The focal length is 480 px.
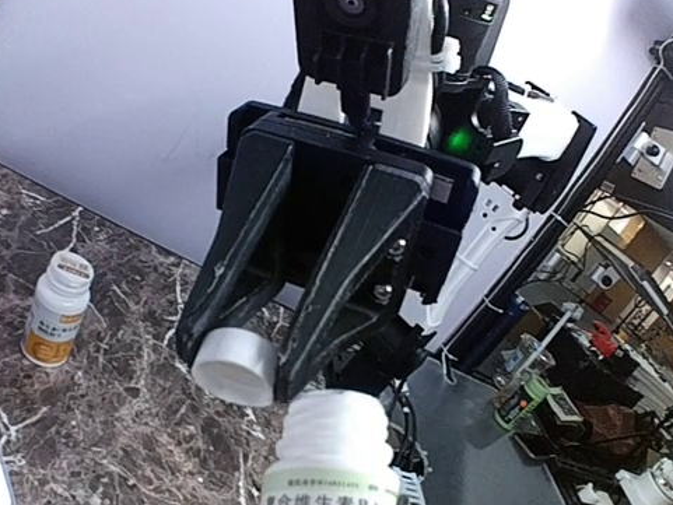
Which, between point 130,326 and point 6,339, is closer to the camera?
point 6,339

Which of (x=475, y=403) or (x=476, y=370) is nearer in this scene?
(x=475, y=403)

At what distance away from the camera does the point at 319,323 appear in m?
0.13

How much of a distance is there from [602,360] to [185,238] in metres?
3.52

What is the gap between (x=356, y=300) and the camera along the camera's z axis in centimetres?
17.5

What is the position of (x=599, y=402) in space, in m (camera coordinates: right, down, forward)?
(2.065, 1.138, 3.242)

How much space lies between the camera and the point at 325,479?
8.1 cm

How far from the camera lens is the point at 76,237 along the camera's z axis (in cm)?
56.6

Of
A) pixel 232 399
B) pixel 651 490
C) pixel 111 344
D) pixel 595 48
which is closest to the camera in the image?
pixel 232 399

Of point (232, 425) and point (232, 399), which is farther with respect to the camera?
point (232, 425)

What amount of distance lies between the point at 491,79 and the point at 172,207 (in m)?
0.58

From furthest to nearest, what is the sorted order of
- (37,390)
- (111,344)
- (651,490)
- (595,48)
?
(651,490) → (595,48) → (111,344) → (37,390)

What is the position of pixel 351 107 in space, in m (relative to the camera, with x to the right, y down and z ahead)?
(0.006, -0.052, 0.166)

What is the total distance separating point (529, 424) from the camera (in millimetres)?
861

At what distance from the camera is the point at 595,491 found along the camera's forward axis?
78.2 cm

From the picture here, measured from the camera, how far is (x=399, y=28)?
0.12 m

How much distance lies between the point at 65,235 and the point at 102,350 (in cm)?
19.8

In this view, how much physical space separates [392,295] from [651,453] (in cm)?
423.1

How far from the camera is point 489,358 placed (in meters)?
0.96

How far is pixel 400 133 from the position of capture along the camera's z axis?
181mm

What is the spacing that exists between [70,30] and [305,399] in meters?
0.72

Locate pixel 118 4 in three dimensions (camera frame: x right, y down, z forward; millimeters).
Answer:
(-308, -360, 579)

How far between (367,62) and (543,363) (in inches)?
36.97
